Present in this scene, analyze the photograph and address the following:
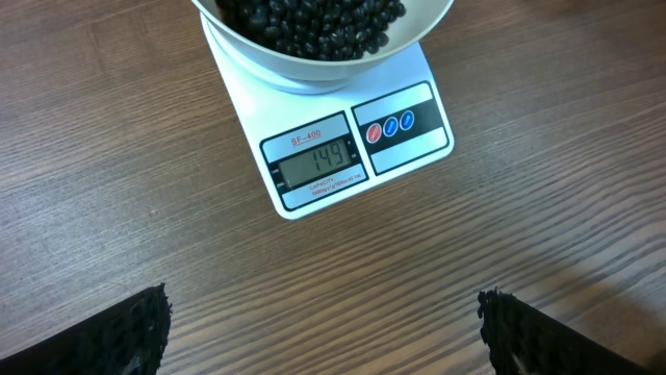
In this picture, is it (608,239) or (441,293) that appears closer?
(441,293)

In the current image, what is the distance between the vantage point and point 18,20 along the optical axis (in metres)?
0.243

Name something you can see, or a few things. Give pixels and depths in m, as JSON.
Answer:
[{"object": "scale", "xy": [343, 156], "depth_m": 0.254}, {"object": "tabletop", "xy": [105, 156], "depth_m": 0.246}]

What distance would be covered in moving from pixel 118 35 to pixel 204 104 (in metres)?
0.082

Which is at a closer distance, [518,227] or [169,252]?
[169,252]

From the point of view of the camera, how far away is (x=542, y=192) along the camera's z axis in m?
0.299

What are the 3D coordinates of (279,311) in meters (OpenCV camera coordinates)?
(-0.042, 0.094, 0.257)

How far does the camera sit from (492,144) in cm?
29.4

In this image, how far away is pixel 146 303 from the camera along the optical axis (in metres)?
0.082

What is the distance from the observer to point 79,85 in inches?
9.70

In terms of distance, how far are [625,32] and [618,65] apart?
0.034 m

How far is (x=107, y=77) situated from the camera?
0.250 meters

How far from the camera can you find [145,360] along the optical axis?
82mm

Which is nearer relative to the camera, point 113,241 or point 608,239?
point 113,241

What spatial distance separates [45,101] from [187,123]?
100 mm

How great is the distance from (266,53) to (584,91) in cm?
30.6

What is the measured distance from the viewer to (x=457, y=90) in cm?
29.3

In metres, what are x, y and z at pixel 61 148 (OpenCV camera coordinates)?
(-0.197, -0.029, 0.242)
